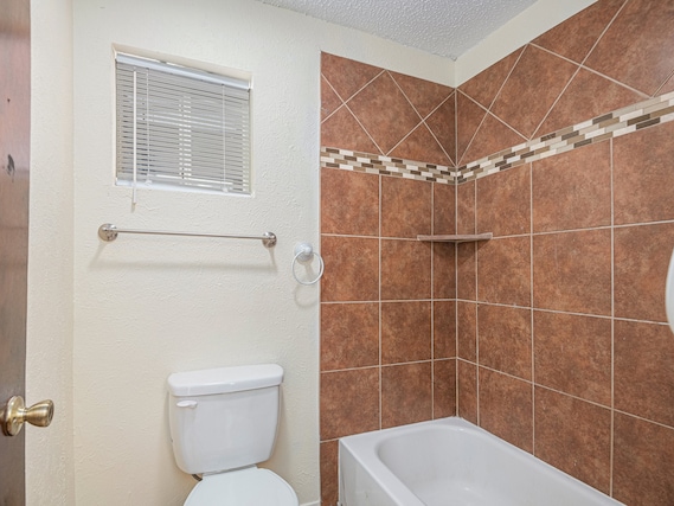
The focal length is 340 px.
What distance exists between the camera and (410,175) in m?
1.81

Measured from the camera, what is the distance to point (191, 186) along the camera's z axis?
1430 millimetres

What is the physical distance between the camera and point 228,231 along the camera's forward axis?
4.71ft

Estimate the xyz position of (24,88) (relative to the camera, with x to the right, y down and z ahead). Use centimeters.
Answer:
(-55, -29, 59)

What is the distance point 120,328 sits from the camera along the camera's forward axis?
4.14ft

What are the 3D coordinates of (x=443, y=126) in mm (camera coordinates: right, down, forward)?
(603, -719, 1916)

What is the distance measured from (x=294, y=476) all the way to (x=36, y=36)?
5.92 ft

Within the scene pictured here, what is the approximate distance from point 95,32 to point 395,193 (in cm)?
140

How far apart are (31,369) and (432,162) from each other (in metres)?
1.84

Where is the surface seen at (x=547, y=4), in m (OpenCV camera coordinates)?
(0.91, -1.08, 1.47)

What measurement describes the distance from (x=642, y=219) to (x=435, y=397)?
1.24 m

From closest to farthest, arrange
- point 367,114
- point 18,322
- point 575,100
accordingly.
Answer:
point 18,322, point 575,100, point 367,114

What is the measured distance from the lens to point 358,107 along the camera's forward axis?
1687 mm

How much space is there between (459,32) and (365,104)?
60 centimetres

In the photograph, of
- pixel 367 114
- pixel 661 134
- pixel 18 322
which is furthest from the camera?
pixel 367 114

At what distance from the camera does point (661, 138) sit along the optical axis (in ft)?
3.63

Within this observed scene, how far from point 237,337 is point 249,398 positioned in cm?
26

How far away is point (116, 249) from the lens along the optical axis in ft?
4.16

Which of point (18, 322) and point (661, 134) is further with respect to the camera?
point (661, 134)

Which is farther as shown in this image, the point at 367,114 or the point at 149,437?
the point at 367,114

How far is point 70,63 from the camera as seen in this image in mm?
1188

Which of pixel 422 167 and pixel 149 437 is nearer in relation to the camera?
pixel 149 437

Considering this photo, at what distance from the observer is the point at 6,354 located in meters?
0.52
